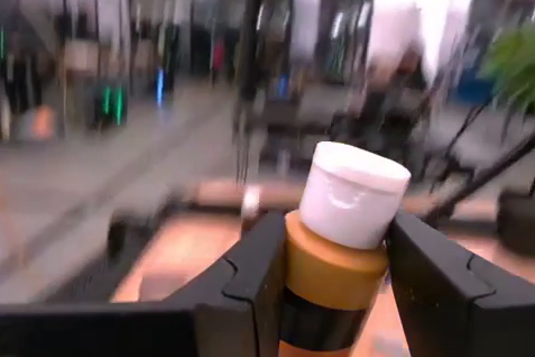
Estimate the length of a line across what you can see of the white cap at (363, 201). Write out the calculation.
Actual size: about 2.4 cm
Edge pixels: (307, 180), (395, 213)
Size in the image = sqrt((395 - 307)^2 + (213 - 180)^2) = 94 px
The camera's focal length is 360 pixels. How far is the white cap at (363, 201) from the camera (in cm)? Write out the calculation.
Distance = focal length * actual size / size in the image = 360 * 2.4 / 94 = 9.2 cm
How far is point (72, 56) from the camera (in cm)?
409.7
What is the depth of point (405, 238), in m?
0.086
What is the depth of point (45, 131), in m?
3.924
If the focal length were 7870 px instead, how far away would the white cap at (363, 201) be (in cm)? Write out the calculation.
Distance = focal length * actual size / size in the image = 7870 * 2.4 / 94 = 200.9 cm
